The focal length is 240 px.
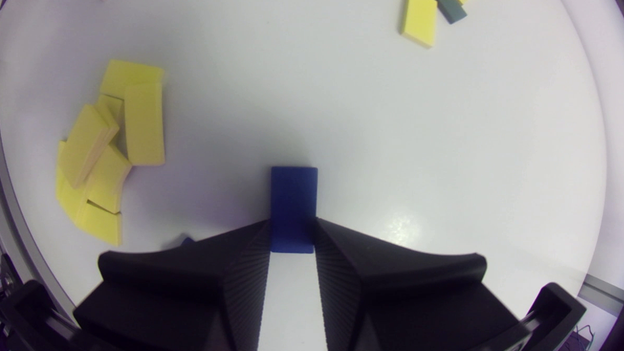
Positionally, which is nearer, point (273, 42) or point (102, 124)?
point (102, 124)

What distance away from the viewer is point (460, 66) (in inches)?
4.92

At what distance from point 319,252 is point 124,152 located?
0.119m

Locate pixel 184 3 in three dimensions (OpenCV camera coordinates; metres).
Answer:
(-0.073, -0.100, 0.098)

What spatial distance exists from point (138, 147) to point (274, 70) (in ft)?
0.264

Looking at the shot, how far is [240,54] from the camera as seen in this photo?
107mm

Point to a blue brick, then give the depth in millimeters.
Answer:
(294, 195), 131 millimeters

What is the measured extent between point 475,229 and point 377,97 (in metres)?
0.116

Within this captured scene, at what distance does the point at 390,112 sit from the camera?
12.1 centimetres

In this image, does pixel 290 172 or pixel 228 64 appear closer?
pixel 228 64

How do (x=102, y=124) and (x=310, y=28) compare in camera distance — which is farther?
(x=310, y=28)

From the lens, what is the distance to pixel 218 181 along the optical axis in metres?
0.112

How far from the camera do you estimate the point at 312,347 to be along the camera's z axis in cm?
13.0

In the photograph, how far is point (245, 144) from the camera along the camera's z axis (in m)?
0.112

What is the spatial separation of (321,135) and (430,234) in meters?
0.090

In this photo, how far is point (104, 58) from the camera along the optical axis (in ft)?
0.305

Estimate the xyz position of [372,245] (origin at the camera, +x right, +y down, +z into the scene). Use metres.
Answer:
(0.021, 0.025, 0.080)

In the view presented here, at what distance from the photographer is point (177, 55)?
10.2 centimetres
